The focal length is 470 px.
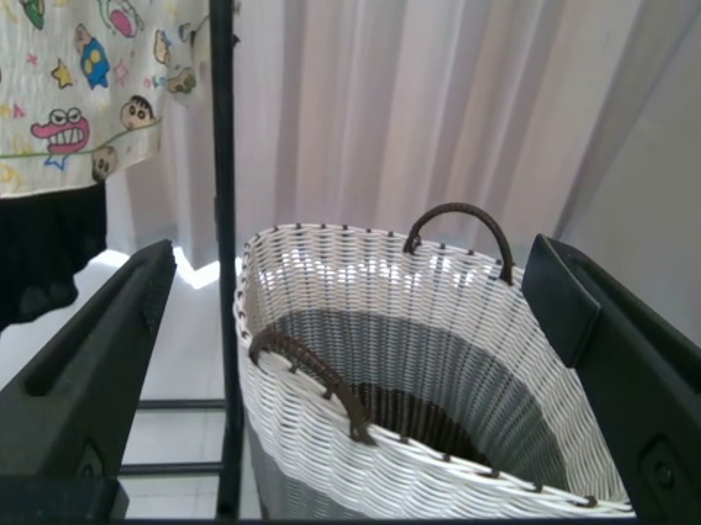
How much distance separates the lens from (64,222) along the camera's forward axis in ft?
2.103

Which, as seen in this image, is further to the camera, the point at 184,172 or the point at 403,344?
the point at 184,172

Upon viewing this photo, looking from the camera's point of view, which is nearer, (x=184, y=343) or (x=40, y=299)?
(x=40, y=299)

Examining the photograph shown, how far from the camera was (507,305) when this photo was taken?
2.176ft

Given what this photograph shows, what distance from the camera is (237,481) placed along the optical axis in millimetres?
818

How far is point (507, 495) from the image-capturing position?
1.246 feet

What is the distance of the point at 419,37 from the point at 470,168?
362mm

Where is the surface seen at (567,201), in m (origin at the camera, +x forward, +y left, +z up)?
(1.341, -0.593, 0.168)

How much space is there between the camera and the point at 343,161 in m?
1.176

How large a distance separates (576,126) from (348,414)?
1072 millimetres

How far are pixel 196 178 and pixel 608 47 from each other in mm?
976

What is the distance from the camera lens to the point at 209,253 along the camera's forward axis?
120.8 cm

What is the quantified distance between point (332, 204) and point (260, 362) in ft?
2.698

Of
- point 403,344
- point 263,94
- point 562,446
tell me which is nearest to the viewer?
point 562,446

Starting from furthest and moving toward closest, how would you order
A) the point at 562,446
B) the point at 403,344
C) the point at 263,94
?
the point at 263,94, the point at 403,344, the point at 562,446

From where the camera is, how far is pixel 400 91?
109.2 centimetres

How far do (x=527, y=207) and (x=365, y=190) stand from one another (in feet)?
1.511

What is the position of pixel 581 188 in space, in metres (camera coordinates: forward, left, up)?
(1.318, -0.622, 0.200)

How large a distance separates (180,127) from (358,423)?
82.6 centimetres

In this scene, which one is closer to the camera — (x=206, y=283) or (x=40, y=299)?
(x=40, y=299)

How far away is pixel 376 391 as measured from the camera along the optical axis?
0.832 m

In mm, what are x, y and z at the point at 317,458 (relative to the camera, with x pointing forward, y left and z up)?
(464, 33, -194)

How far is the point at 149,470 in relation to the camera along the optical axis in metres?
0.820
